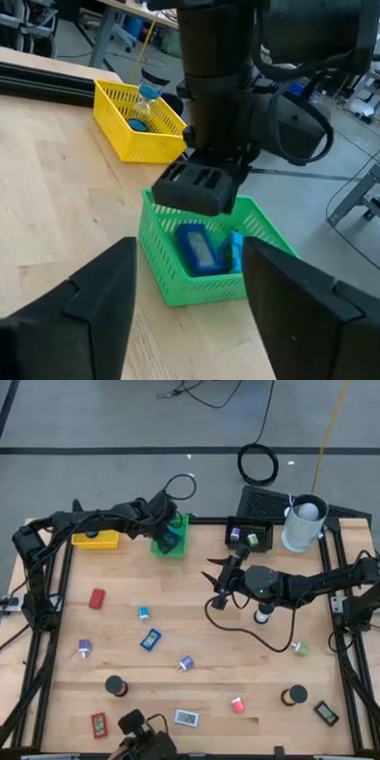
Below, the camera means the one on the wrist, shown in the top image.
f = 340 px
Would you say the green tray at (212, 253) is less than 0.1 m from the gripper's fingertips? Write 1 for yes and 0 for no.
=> 0
